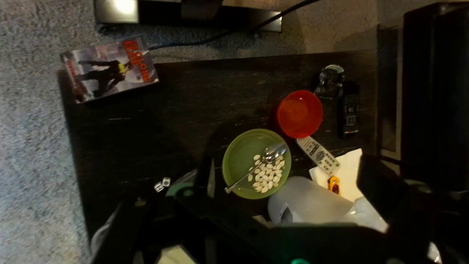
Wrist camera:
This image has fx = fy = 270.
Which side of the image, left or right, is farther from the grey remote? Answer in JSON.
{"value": "left"}
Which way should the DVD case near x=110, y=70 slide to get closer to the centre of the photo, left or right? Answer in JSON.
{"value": "right"}
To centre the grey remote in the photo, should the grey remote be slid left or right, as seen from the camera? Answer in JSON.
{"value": "left"}
